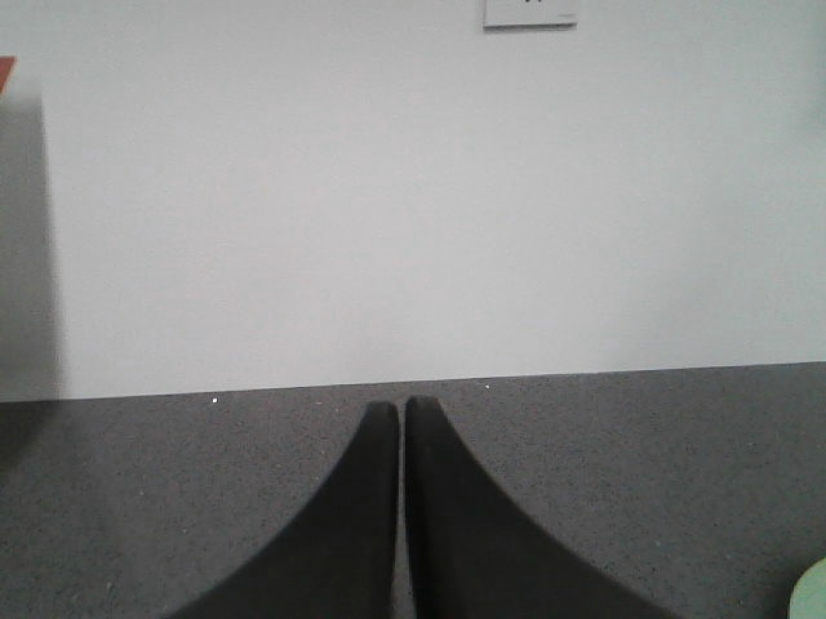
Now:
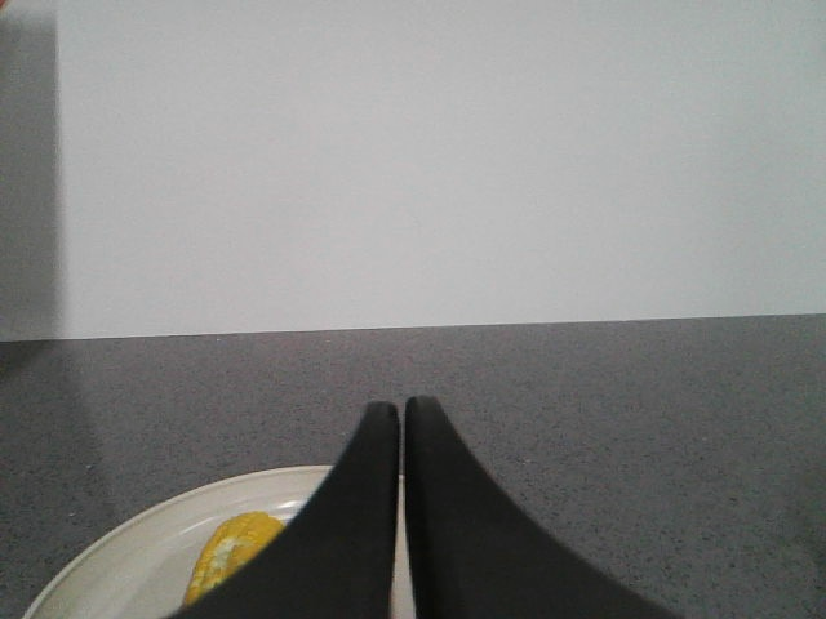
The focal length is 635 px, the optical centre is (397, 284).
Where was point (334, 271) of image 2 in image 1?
[324, 331]
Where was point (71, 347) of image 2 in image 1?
[72, 407]
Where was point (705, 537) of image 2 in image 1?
out of view
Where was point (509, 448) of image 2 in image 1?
hidden
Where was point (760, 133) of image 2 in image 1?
[733, 205]
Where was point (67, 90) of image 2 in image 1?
[57, 168]
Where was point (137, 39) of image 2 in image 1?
[124, 119]
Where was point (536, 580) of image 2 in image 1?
on the gripper
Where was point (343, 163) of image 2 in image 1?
[332, 234]
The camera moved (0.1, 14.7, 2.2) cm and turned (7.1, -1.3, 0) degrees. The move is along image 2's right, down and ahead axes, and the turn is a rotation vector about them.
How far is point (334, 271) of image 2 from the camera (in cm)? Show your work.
In image 1: (324, 331)
Lens distortion: small
With the camera's turn undone = (324, 331) rotated by (-7.1, 1.3, 0) degrees = (337, 411)
Disparity in y = 411 - 271 = 140 px
Pixels from centre = 411 - 284 = 127 px
Depth = (focal length * move down - pixels from centre * move ahead) / disparity = (635 * 14.7 - 127 * 2.2) / 140 = (9334.5 - 279.4) / 140 = 9055.1 / 140 = 64.7 cm
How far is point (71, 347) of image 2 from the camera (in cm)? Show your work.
In image 1: (72, 407)
Lens distortion: small
With the camera's turn undone = (72, 407) rotated by (-7.1, 1.3, 0) degrees = (80, 489)
Disparity in y = 489 - 347 = 142 px
Pixels from centre = 489 - 284 = 205 px
Depth = (focal length * move down - pixels from centre * move ahead) / disparity = (635 * 14.7 - 205 * 2.2) / 142 = (9334.5 - 451) / 142 = 8883.5 / 142 = 62.6 cm
